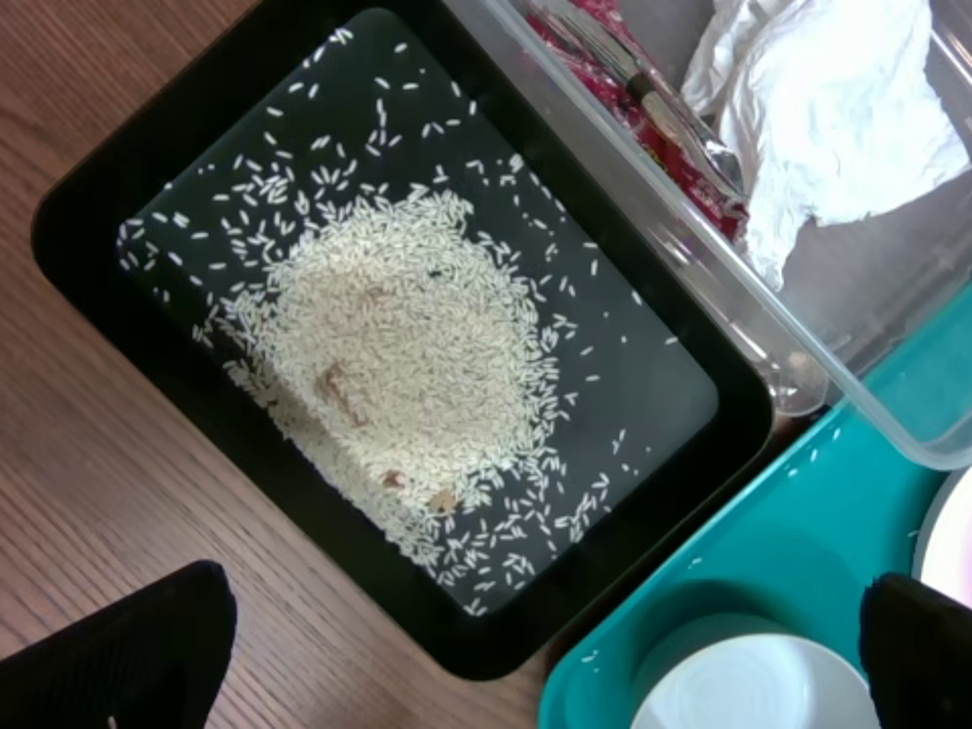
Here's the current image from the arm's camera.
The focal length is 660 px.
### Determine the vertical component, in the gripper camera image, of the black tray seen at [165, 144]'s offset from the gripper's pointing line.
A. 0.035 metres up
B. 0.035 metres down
A.

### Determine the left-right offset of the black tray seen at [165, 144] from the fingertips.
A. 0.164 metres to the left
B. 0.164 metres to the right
A.

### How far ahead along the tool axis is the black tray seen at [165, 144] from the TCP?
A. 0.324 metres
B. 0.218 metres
B.

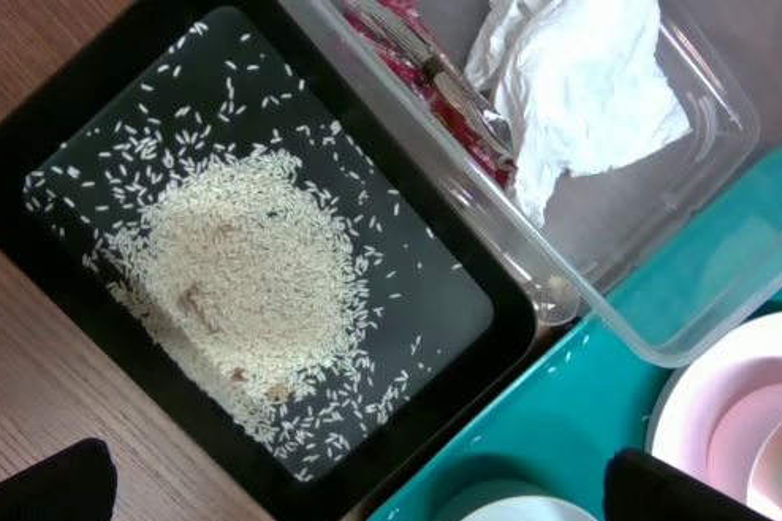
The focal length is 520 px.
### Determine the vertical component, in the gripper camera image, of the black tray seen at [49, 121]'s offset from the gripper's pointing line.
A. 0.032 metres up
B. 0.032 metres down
A.

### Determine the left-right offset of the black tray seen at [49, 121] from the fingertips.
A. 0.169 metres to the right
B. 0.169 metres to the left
B.

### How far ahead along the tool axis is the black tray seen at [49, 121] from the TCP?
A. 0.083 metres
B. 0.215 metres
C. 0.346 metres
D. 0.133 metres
B.

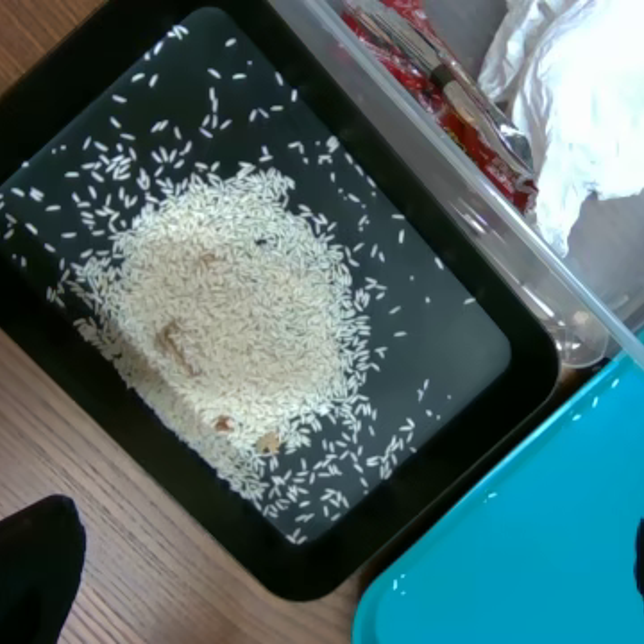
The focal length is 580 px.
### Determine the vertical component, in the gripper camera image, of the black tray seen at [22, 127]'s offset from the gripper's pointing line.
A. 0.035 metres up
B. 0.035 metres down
A.

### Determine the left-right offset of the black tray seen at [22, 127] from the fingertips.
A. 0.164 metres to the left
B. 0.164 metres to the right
A.

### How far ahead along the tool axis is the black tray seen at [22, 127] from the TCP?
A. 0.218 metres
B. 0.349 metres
A.

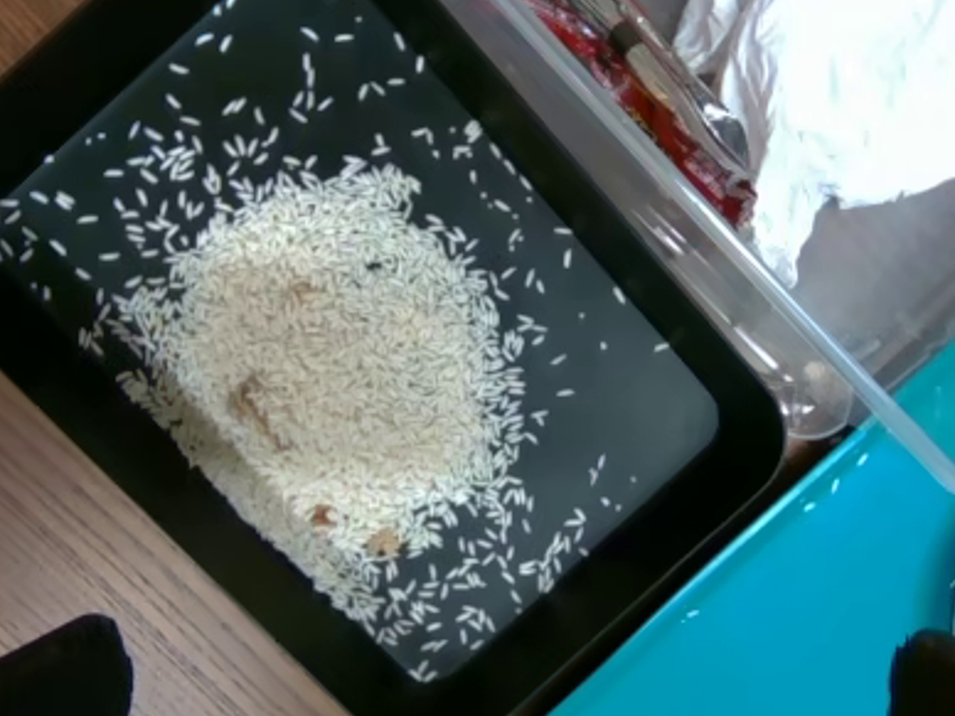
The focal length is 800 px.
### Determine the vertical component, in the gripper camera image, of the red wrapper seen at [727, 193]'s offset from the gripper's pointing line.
0.009 metres up.

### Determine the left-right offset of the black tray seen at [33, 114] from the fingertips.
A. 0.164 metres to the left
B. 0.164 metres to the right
A.

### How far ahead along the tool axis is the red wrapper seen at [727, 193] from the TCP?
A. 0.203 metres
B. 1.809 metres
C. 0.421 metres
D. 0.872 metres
A.

